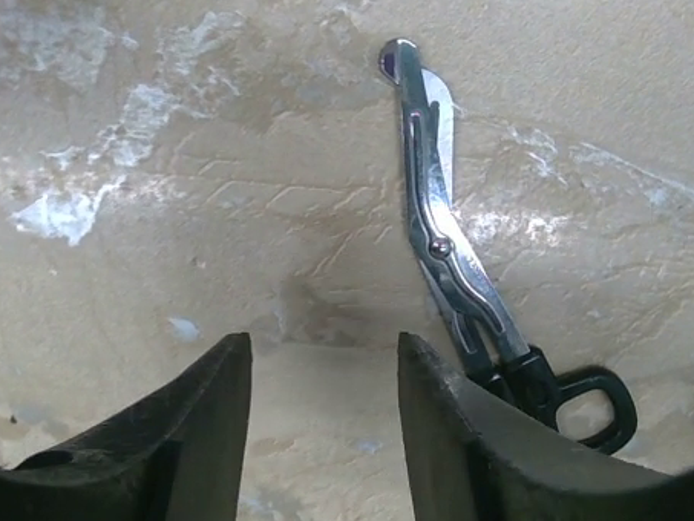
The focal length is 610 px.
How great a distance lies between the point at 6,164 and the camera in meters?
0.162

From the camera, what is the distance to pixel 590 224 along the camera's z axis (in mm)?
171

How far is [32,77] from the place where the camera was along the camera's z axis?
0.508 ft

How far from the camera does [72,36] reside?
152 mm

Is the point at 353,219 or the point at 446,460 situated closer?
the point at 446,460

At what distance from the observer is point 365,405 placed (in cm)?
19.0

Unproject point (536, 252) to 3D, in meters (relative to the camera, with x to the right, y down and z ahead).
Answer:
(0.054, -0.002, 0.174)

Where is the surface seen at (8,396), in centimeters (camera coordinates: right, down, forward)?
(-10.8, 4.3, 18.7)

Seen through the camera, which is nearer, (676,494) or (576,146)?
(676,494)

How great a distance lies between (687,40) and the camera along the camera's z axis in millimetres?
155

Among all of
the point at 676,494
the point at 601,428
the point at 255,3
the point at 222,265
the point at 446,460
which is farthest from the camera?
the point at 601,428

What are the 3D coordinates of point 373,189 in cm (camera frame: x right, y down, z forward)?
(0.7, -2.0, 16.7)

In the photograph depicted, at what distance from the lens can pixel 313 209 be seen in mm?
168

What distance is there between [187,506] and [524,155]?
12.4 cm

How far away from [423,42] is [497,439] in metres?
0.107

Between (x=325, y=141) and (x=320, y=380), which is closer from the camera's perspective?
(x=325, y=141)

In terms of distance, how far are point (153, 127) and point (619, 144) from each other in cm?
12.5

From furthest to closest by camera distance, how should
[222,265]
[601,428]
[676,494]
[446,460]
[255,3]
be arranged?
1. [601,428]
2. [222,265]
3. [255,3]
4. [446,460]
5. [676,494]

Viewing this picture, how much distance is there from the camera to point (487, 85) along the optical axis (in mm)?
158

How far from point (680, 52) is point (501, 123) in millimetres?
48

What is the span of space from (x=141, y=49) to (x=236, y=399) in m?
0.093

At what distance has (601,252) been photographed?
174 mm
